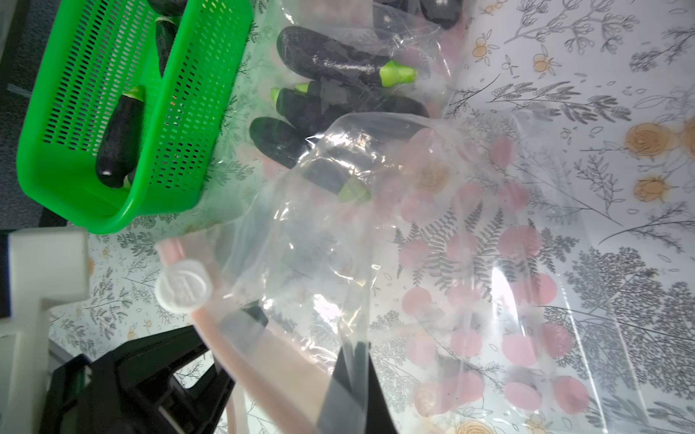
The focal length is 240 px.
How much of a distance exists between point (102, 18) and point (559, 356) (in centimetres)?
69.1

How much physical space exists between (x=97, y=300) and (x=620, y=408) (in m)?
0.655

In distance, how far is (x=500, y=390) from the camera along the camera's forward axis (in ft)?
0.709

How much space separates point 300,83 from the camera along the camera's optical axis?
0.285 m

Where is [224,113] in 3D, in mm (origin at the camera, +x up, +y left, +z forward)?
(142, 183, 352)

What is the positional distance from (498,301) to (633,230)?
118 millimetres

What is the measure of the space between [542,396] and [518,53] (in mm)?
299

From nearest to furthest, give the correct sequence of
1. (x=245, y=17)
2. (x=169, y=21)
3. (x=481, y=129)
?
(x=481, y=129) → (x=245, y=17) → (x=169, y=21)

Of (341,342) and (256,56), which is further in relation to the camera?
(256,56)

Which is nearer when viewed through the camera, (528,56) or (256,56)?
(528,56)

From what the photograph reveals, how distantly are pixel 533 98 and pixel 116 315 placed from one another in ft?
2.005

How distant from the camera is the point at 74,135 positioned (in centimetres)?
36.8

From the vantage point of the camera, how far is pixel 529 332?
214 millimetres

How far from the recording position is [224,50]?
0.315 meters

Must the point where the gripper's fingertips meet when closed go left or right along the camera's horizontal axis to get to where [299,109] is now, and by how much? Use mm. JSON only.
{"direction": "left", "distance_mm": 57}

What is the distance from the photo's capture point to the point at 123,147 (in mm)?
373

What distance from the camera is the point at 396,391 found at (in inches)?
9.52

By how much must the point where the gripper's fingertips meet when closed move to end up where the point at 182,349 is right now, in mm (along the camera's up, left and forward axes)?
(-12, 88, 30)

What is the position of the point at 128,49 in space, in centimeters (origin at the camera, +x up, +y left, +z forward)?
(25.7, 36.1, 39.4)

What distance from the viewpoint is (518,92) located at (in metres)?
0.239

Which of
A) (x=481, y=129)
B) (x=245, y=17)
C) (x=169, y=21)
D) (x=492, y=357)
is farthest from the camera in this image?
(x=169, y=21)

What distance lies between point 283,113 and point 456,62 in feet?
0.642

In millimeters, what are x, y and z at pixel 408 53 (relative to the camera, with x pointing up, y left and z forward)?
(161, -59, 253)

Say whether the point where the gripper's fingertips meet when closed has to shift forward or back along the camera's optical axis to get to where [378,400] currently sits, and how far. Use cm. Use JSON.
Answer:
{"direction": "back", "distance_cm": 2.8}

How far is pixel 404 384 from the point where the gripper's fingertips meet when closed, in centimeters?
18.5

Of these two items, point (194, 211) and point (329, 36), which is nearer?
point (329, 36)

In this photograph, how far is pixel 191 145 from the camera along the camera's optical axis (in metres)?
0.308
